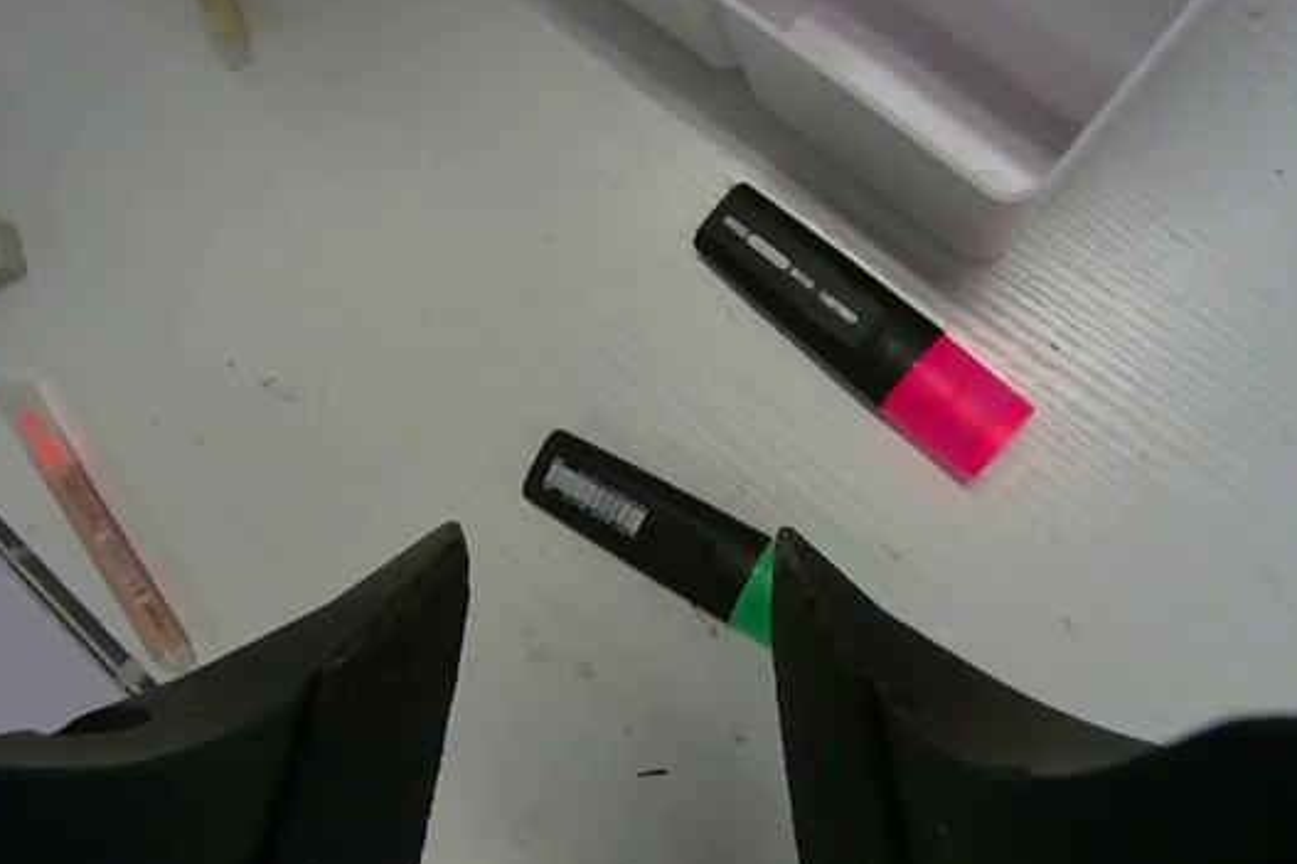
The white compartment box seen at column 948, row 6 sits 10 inches from the camera.
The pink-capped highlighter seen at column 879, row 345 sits 10 inches from the camera.
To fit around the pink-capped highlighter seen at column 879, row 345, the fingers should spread 1 inch.
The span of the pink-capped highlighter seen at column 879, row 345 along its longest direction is 4 inches.
